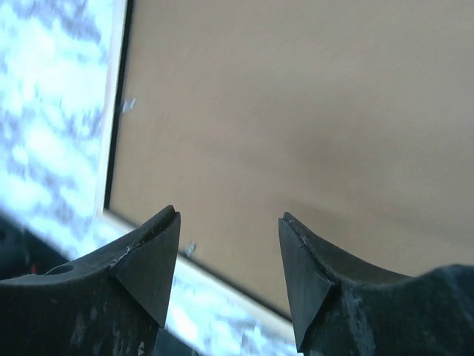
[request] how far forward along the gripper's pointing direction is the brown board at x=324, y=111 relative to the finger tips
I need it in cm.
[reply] Around 9.5 centimetres
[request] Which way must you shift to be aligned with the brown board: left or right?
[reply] Right
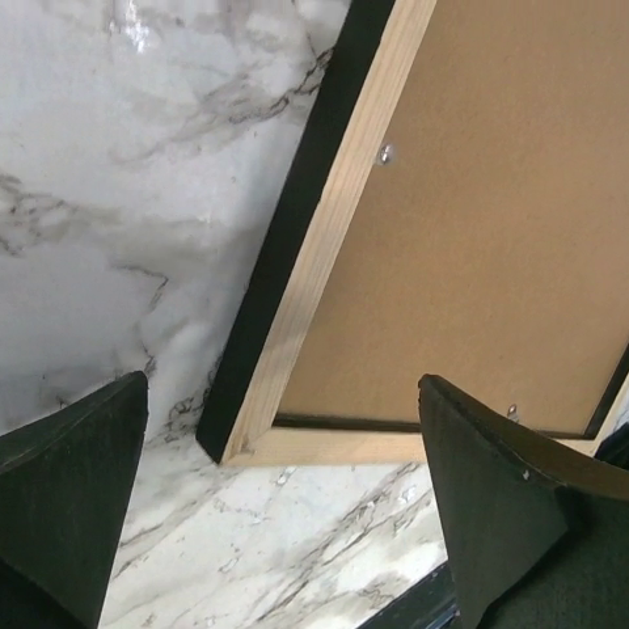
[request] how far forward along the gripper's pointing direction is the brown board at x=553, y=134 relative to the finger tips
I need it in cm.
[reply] Around 13.2 centimetres
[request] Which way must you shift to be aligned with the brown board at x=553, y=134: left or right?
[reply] Right
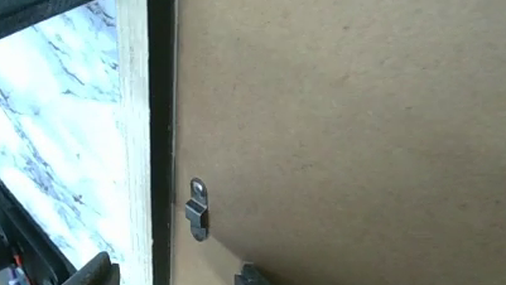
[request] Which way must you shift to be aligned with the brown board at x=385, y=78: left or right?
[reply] Right
